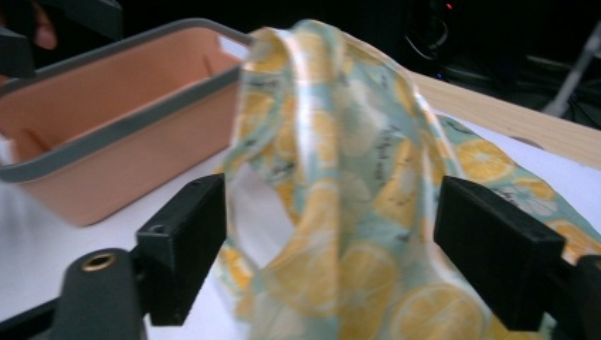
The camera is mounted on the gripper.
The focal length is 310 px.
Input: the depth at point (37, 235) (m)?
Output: about 0.300 m
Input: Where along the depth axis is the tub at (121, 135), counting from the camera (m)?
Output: about 0.264 m
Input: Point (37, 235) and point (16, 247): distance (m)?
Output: about 0.018 m
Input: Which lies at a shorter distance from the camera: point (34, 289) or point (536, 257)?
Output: point (536, 257)
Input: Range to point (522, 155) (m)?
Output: about 0.305 m
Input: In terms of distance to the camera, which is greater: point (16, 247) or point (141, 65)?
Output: point (141, 65)
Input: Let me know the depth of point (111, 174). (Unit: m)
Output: about 0.280 m
